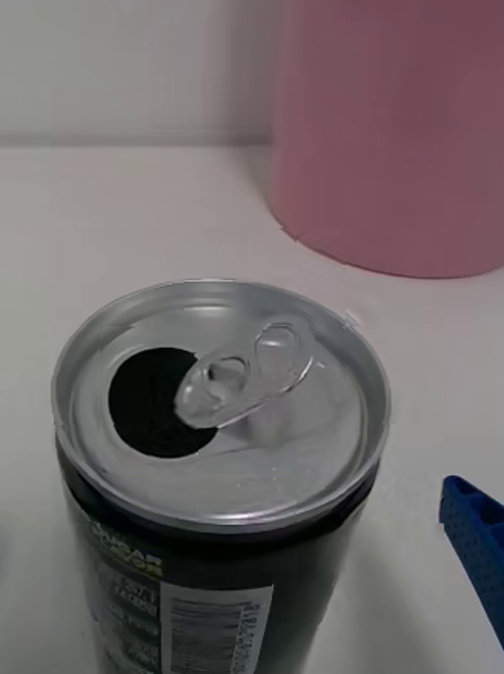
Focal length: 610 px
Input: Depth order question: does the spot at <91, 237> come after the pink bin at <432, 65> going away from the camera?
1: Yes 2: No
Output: 1: Yes
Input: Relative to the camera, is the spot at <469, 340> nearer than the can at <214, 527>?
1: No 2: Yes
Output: 1: No
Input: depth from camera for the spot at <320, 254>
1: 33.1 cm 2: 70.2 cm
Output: 1: 33.1 cm
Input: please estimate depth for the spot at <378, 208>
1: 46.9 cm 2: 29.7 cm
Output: 2: 29.7 cm
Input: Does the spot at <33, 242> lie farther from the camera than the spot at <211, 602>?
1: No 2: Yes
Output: 2: Yes
